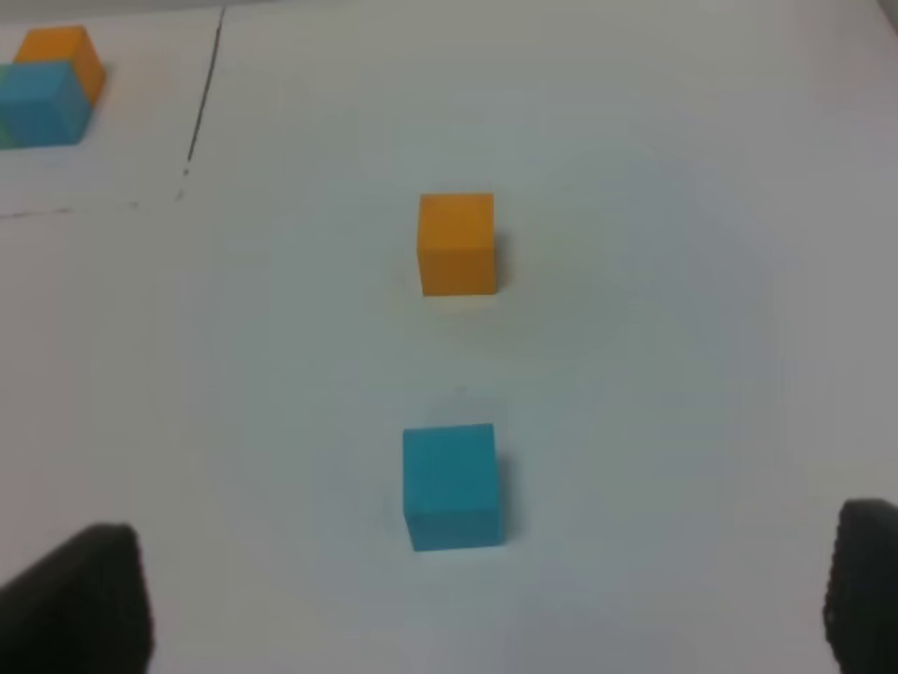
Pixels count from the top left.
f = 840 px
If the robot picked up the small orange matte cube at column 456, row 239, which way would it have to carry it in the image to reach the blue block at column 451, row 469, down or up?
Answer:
Down.
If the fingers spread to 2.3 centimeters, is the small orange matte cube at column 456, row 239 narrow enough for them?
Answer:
No.
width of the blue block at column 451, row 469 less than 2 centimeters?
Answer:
No.
